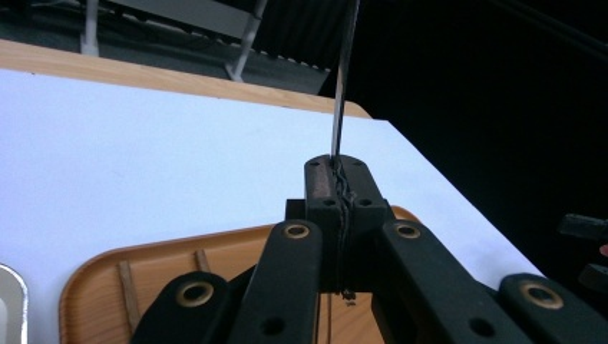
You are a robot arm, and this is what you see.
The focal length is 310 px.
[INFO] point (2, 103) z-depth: 26 cm
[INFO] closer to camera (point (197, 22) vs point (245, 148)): point (245, 148)
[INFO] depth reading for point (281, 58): 239 cm
